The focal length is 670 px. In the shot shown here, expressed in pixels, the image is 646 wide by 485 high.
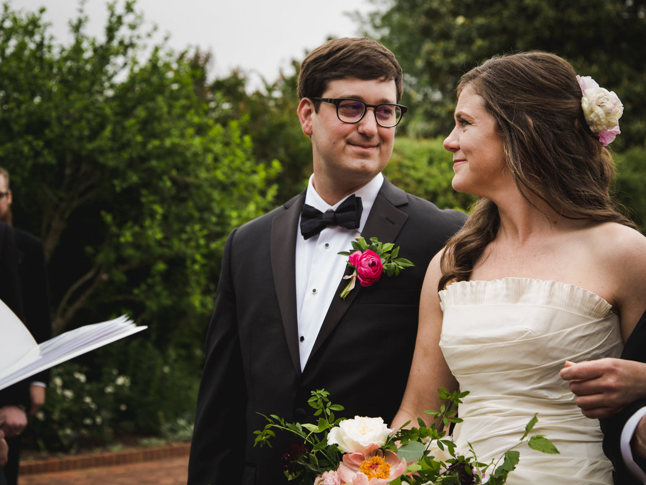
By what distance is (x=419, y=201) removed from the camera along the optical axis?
3.02m

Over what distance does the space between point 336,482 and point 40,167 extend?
299 inches

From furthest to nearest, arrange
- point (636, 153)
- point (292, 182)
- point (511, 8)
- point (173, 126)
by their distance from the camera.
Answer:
point (511, 8) > point (636, 153) > point (292, 182) > point (173, 126)

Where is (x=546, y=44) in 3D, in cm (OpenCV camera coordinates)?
(559, -494, 1664)

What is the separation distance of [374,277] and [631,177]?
433 inches

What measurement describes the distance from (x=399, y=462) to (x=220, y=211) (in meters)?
7.14

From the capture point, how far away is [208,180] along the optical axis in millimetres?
8862

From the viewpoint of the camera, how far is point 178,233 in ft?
28.6

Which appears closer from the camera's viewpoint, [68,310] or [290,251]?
[290,251]

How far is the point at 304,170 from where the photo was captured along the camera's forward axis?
425 inches

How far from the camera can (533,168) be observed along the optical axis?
232cm

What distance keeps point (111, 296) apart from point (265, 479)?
6693 mm

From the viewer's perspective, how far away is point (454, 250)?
254 cm

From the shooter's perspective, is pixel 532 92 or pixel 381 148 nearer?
pixel 532 92

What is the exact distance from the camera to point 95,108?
8.42 metres

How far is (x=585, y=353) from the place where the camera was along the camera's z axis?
2112 millimetres

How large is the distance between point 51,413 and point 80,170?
2998 mm

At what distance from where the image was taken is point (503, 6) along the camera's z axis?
16575 millimetres

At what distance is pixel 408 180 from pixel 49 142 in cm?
463

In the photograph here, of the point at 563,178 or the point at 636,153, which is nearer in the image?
the point at 563,178

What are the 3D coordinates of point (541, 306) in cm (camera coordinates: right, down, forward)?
(71, 21, 215)

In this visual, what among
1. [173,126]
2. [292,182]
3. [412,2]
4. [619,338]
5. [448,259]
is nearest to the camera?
[619,338]

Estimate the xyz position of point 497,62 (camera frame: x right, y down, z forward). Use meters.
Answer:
(0.65, -0.66, 2.47)
